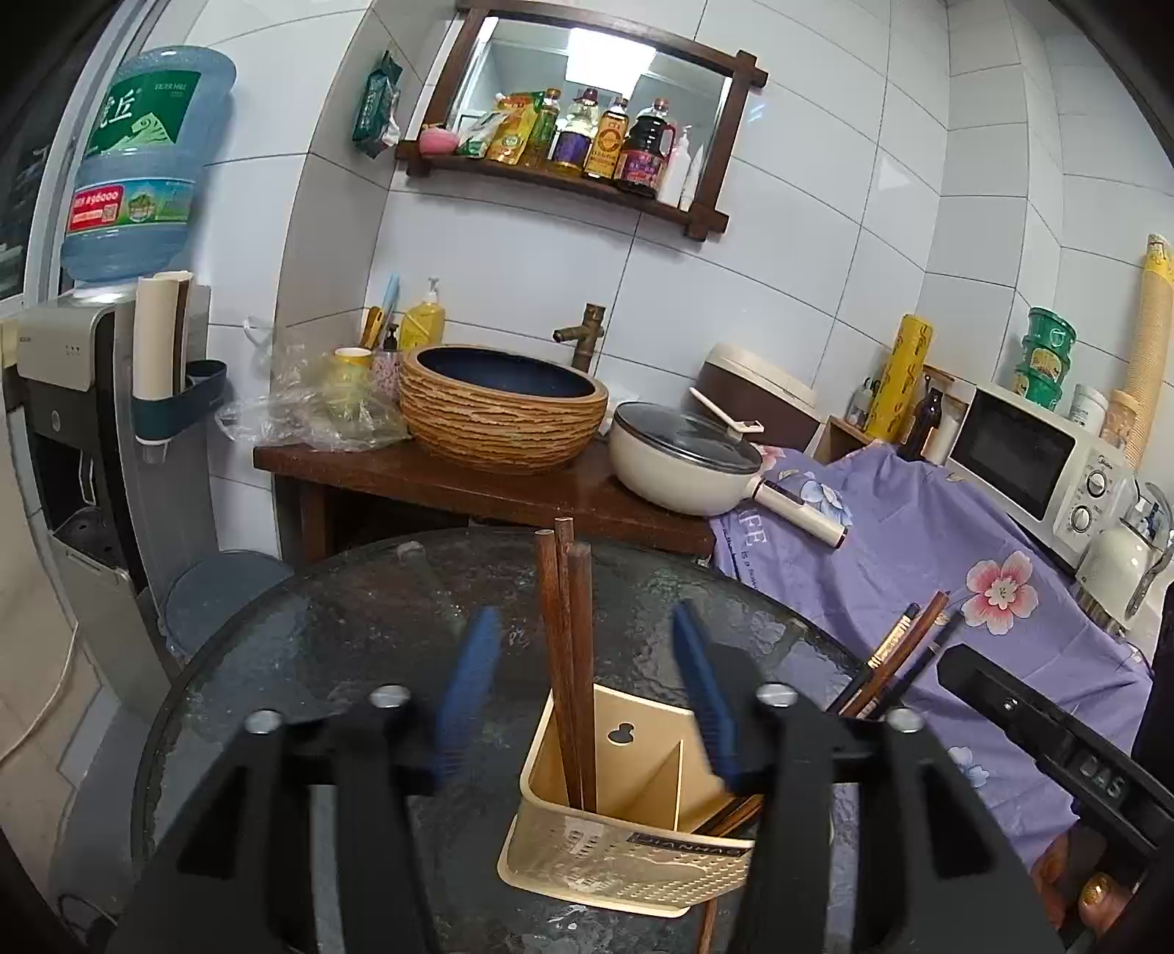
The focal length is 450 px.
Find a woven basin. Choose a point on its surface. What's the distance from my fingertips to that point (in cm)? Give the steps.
Where the fingertips would meet: pixel (585, 611), depth: about 13.1 cm
Woven basin: pixel (486, 409), depth: about 63.8 cm
Ahead = object depth - fingertip depth = 63.8 - 13.1 = 50.7 cm
Right of the fingertips: about -14.4 cm
Down from the fingertips: about -15.8 cm
Straight-line distance = sqrt(ahead^2 + right^2 + down^2) = sqrt(50.7^2 + (-14.4)^2 + (-15.8)^2) = 55.0 cm
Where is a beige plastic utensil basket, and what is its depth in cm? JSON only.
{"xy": [637, 856], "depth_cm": 15.0}
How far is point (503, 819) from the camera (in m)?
0.253
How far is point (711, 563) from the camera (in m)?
0.745
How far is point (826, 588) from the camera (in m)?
0.689
